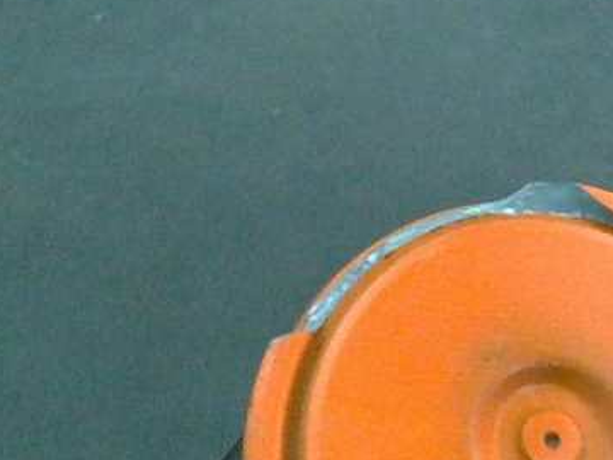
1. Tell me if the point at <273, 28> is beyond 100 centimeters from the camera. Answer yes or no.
no
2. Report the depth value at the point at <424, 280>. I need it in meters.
0.065 meters
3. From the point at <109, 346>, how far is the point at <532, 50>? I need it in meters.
0.319 meters
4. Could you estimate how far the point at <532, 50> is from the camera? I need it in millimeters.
440 millimeters
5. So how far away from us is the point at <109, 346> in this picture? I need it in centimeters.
30.0 centimeters
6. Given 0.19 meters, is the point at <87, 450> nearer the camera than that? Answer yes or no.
no
